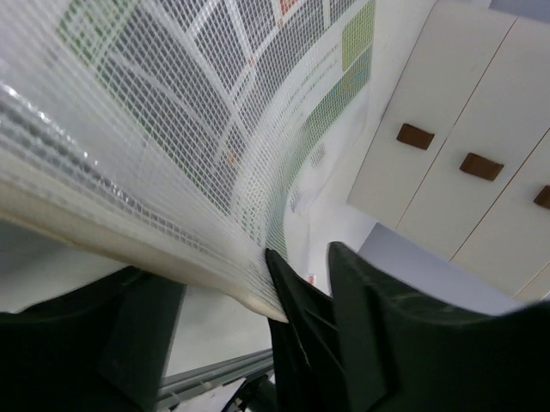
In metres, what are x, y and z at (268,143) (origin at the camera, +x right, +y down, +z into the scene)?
(0.000, -0.043, 0.222)

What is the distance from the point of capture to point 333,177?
38.0 centimetres

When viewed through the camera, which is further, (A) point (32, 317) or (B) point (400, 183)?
(B) point (400, 183)

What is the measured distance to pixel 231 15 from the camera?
0.457ft

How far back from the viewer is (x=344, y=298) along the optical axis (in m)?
0.114

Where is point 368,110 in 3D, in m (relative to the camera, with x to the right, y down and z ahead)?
(0.105, -0.104, 0.354)

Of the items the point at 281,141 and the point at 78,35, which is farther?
the point at 281,141

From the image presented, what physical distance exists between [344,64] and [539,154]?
0.234 metres

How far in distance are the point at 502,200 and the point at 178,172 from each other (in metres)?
0.360

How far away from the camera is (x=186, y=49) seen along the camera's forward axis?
13.0 cm

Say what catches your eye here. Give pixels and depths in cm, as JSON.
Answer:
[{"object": "pouch", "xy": [173, 112], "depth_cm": 14.0}]

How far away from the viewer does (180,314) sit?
0.253 meters

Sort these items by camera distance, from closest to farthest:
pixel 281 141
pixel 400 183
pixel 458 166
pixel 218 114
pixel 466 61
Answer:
1. pixel 218 114
2. pixel 281 141
3. pixel 466 61
4. pixel 458 166
5. pixel 400 183

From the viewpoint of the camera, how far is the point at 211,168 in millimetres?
181

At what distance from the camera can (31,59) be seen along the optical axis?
93 mm

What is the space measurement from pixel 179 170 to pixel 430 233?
36.5 centimetres

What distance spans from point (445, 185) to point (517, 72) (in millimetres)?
131

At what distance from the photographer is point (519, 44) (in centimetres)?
31.4
